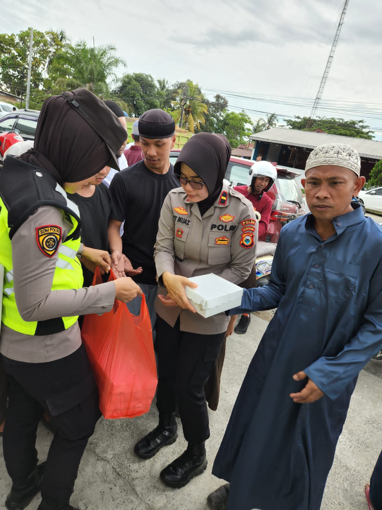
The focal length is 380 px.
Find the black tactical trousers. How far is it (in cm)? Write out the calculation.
Position in the image: (186, 376)
Endpoints: (179, 318), (193, 443)
Size in pixels = √((193 - 179)² + (443 - 318)²) = 126 px
True size ≈ 55.8 cm
Distance from the camera = focal length × true size / size in pixels = 380 × 55.8 / 126 = 168.3 cm
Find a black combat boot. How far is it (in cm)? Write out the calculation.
Position in the image: (158, 436)
Endpoints: (138, 456), (174, 414)
Size in pixels = √((174 - 138)² + (456 - 414)²) = 55 px
True size ≈ 28.3 cm
Distance from the camera = focal length × true size / size in pixels = 380 × 28.3 / 55 = 195.5 cm
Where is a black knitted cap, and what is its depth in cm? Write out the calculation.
Position in the image: (156, 124)
Endpoints: (138, 123), (174, 125)
Size in pixels = √((174 - 138)² + (125 - 123)²) = 36 px
True size ≈ 18.9 cm
Distance from the camera = focal length × true size / size in pixels = 380 × 18.9 / 36 = 199.5 cm
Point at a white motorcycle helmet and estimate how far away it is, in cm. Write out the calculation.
Position in the image: (262, 173)
Endpoints: (248, 176), (276, 171)
Size in pixels = √((276 - 248)² + (176 - 171)²) = 28 px
True size ≈ 23.9 cm
Distance from the camera = focal length × true size / size in pixels = 380 × 23.9 / 28 = 324.4 cm
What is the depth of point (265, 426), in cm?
144.3
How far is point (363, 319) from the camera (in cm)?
128.8
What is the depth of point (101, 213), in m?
1.858
